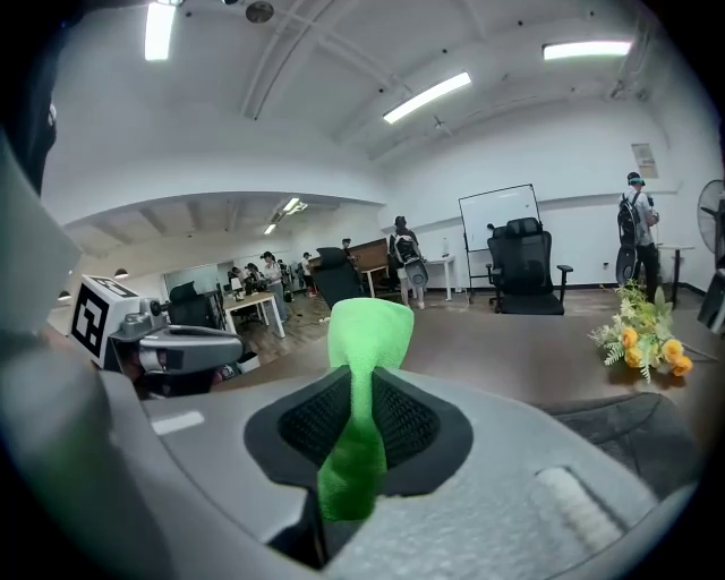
Assess if the cloth at (365,350) is at a larger distance from the camera than the surface at (386,143). Return a boolean.
Answer: False
Now find how far the surface at (468,162) is from the cloth at (365,350). Measure in centimeters.
Answer: Roughly 360 centimetres.
Please report the distance between the lens and the surface at (468,162). Measure in centimeters.
Answer: About 234 centimetres.
